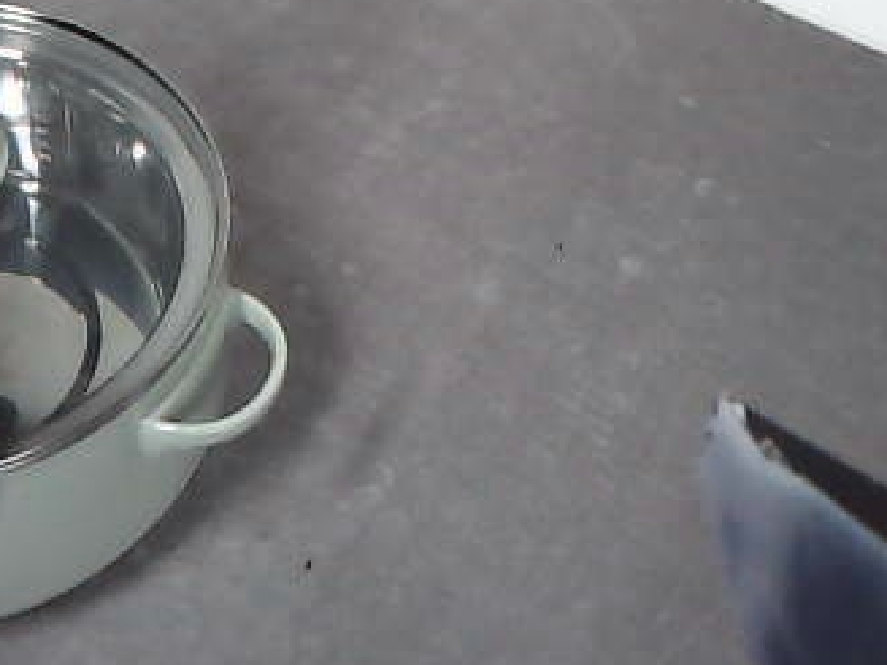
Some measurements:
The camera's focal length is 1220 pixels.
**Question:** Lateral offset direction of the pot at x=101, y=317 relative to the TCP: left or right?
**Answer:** Left.

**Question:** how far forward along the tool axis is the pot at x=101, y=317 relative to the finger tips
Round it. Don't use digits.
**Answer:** Thirty-nine centimetres.

